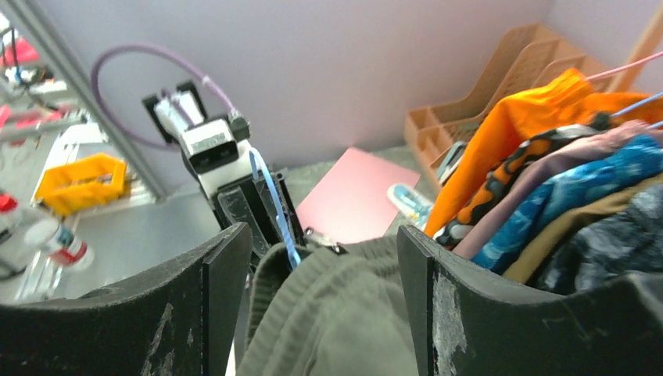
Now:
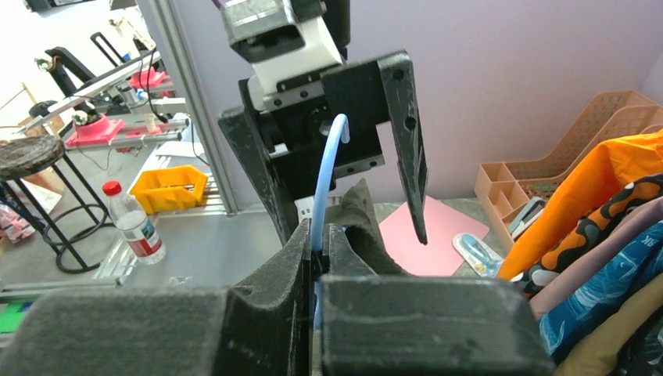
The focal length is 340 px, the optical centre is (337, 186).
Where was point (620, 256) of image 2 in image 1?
[515, 215]
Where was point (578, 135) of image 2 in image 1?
[494, 72]
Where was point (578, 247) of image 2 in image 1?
[486, 203]
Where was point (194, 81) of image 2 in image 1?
[73, 66]
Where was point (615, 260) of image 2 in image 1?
[512, 218]
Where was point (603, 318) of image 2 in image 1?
[507, 265]
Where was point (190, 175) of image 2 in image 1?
[105, 164]
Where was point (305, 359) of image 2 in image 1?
on the gripper
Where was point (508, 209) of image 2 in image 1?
[435, 155]
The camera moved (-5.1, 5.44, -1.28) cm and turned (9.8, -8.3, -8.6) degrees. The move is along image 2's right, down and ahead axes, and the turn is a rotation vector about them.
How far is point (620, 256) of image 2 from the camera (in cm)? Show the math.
Match in image 1: (515, 215)
Lens distortion: small
Corrected for the turn = (515, 215) rotated by (-9.8, 8.3, 8.6) degrees = (580, 315)
Shift in y = 315 - 256 = 59 px
Pixels from centre = 315 - 186 = 129 px
Depth = (focal length · move down - pixels from centre · move ahead) / shift = (340 · 5.44 - 129 · (-1.28)) / 59 = (1849.6 - (-165.12)) / 59 = 2014.72 / 59 = 34.1 cm
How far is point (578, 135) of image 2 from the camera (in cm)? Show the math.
Match in image 1: (494, 72)
Lens distortion: small
Corrected for the turn = (494, 72) rotated by (-9.8, 8.3, 8.6) degrees = (563, 156)
Shift in y = 156 - 135 = 21 px
Pixels from centre = 156 - 186 = -30 px
Depth = (focal length · move down - pixels from centre · move ahead) / shift = (340 · 5.44 - (-30) · (-1.28)) / 21 = (1849.6 - 38.4) / 21 = 1811.2 / 21 = 86.2 cm
